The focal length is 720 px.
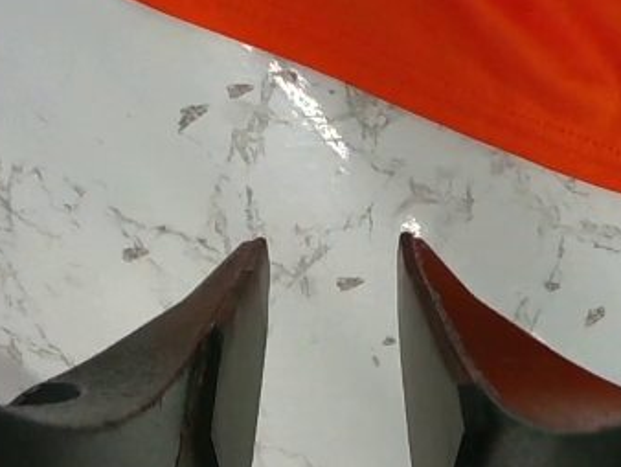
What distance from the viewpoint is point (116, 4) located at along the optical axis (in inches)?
9.44

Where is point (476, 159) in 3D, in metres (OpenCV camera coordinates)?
(0.062, -0.028, 0.266)

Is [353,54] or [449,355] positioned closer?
[449,355]

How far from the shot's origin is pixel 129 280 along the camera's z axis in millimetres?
292

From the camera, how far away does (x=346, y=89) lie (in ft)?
0.832

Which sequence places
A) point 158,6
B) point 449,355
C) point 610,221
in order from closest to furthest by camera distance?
point 449,355 → point 158,6 → point 610,221

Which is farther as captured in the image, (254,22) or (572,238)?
(572,238)

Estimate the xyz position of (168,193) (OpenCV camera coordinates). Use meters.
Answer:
(-0.054, -0.015, 0.274)

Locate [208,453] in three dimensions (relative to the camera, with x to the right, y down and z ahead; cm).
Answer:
(-1.1, 2.5, 8.5)

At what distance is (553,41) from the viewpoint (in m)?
0.229

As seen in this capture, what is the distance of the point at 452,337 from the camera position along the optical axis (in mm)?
95

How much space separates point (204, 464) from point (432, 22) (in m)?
0.182

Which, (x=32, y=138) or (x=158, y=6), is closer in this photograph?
(x=158, y=6)

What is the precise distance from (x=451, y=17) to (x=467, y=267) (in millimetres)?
106

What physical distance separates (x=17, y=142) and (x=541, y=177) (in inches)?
7.67

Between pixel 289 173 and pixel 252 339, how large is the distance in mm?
154

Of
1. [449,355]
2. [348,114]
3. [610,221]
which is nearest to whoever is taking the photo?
[449,355]

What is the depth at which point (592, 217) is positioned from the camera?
278mm

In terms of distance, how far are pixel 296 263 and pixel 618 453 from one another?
0.248m

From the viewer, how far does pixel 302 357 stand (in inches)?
12.23

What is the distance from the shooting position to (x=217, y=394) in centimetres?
8.9

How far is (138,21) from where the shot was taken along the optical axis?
24.3cm
